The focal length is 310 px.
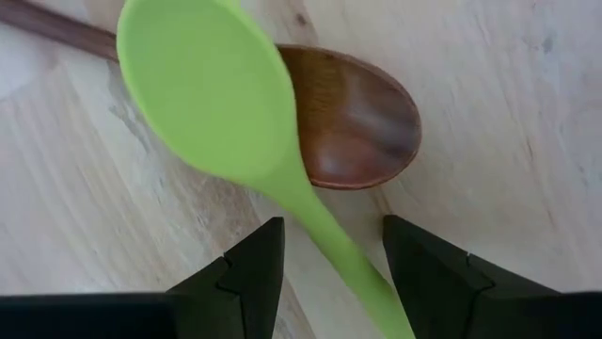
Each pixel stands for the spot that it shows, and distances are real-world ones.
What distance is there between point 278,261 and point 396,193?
0.04 metres

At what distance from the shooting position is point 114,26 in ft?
0.37

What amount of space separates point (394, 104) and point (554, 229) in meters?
0.07

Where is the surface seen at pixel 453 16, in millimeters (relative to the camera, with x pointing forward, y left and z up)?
(91, -46, 47)

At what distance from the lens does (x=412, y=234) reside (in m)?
0.09

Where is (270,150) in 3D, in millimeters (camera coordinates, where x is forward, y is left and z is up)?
(89, 10, 7)

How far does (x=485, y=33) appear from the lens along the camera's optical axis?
9.1 centimetres

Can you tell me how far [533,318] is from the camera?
0.04 m

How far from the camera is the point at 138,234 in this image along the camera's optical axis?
0.13 metres

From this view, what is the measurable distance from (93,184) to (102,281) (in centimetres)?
4.4

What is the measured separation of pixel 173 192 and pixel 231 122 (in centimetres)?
4.9

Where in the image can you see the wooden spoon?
[353,117]

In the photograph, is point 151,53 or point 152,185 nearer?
point 151,53

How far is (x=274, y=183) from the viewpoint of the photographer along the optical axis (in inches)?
3.62

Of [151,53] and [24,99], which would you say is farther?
[24,99]

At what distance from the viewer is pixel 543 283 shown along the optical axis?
99 mm

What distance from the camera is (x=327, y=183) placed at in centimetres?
9.3

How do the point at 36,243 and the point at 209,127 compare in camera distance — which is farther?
the point at 36,243
